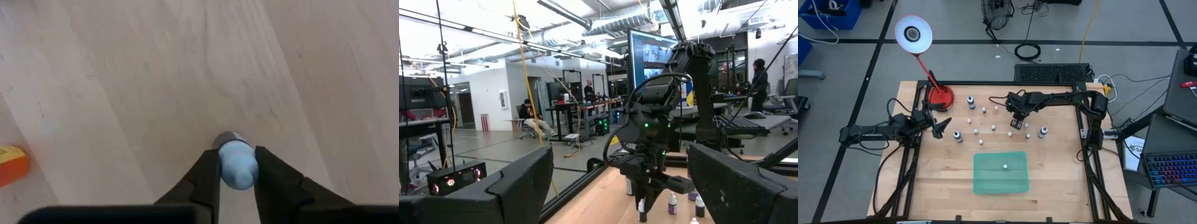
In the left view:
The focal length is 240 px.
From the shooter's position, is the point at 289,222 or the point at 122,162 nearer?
the point at 289,222

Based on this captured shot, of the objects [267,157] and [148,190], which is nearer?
[267,157]

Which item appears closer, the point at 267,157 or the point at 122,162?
the point at 267,157

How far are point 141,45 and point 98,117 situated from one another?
0.144 feet

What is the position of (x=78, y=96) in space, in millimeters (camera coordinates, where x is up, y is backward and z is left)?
(8, -127, 63)

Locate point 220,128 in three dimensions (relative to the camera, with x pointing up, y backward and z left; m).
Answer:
(-0.009, -0.131, -0.011)

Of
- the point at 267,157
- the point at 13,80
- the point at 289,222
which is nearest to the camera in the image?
the point at 289,222

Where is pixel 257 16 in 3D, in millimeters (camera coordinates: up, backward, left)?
(52, -127, -31)

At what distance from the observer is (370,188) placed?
13.7 centimetres

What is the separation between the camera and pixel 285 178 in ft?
0.231

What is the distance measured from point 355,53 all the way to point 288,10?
0.047m

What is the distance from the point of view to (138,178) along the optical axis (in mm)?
131

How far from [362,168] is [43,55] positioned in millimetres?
189

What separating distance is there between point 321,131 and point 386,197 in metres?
0.061

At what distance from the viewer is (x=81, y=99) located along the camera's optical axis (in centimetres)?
12.7

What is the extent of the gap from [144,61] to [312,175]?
4.51 inches

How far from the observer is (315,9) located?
5.04 inches

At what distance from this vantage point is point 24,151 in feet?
0.418

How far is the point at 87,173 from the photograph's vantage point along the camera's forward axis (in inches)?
5.10

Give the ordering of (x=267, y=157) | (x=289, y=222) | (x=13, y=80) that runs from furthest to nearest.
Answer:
1. (x=13, y=80)
2. (x=267, y=157)
3. (x=289, y=222)

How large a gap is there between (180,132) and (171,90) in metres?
0.023

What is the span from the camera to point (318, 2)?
12.8 centimetres

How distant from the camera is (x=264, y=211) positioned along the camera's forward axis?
8.2 centimetres
